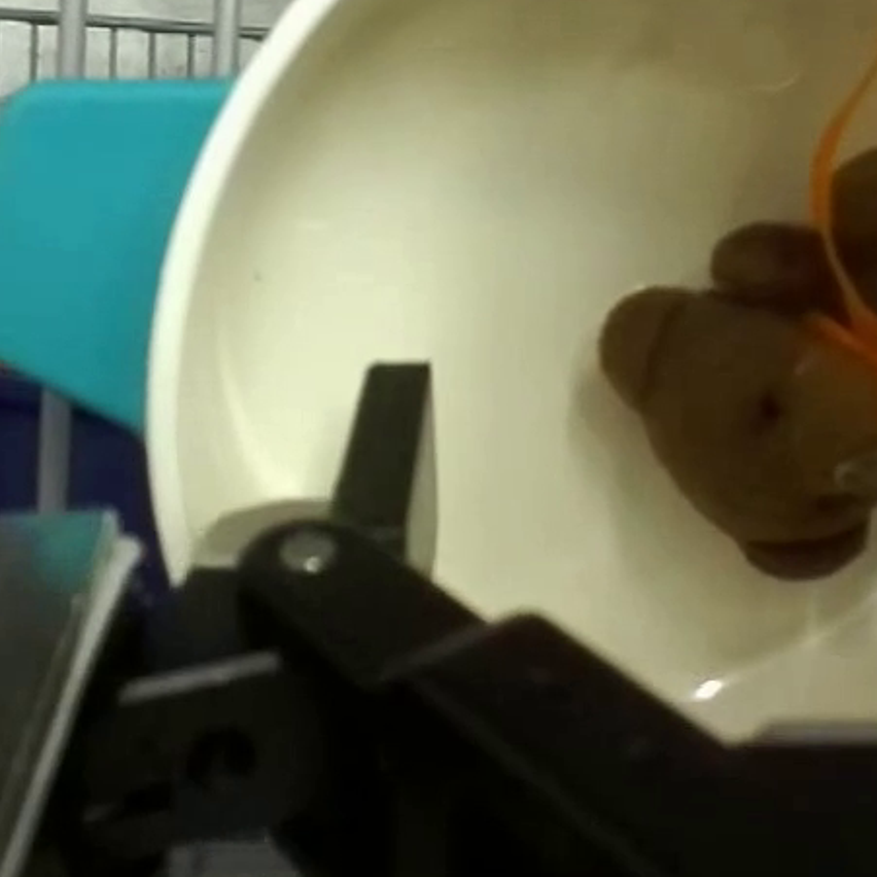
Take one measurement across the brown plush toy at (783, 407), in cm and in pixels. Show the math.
Real size ≈ 2.7 cm
Opposite edges: (718, 526), (822, 337)
Size in the image = √((822 - 718)² + (526 - 337)²) = 216 px
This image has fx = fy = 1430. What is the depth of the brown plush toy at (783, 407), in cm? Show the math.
Depth = focal length × real size / size in the image = 1430 × 2.7 / 216 = 17.9 cm
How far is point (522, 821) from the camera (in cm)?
8.3
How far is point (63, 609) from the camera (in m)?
0.105
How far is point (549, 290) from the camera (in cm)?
18.2
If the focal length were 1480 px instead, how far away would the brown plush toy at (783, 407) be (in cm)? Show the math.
Depth = focal length × real size / size in the image = 1480 × 2.7 / 216 = 18.5 cm
